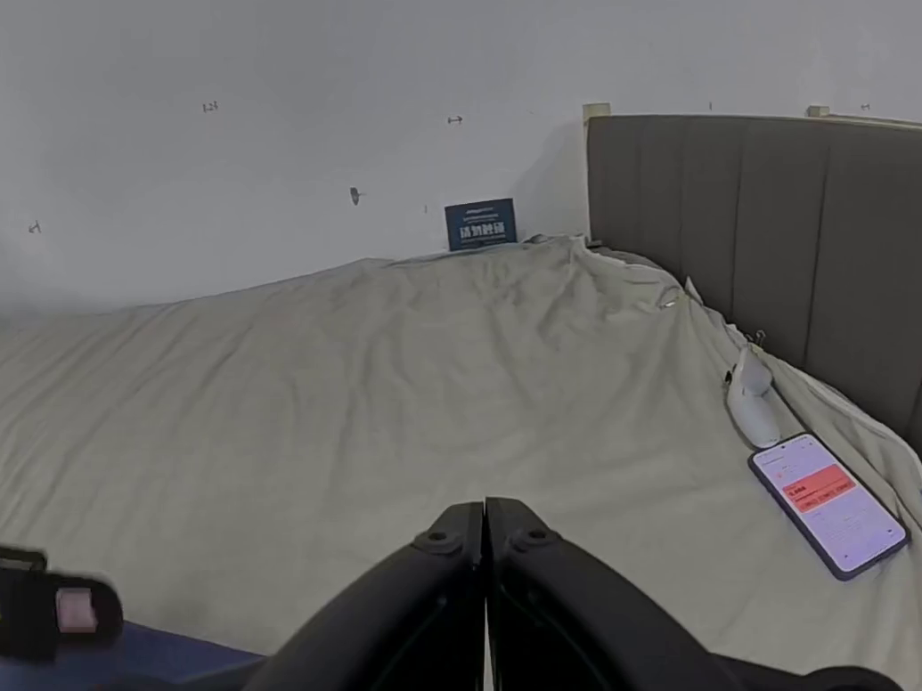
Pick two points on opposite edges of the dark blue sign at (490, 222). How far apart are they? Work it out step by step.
Real span ≈ 17.6 cm
Edges: (447, 228), (514, 220)
Apparent span = √((514 − 447)² + (228 − 220)²) = 67 px
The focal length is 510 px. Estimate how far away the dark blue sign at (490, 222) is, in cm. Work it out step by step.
Distance = focal length × real span / apparent span = 510 × 17.6 / 67 = 134.0 cm
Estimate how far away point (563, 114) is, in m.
1.26
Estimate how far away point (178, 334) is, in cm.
88.1
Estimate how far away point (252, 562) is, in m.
0.37
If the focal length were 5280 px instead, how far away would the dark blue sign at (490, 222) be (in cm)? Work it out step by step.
Distance = focal length × real span / apparent span = 5280 × 17.6 / 67 = 1387.0 cm
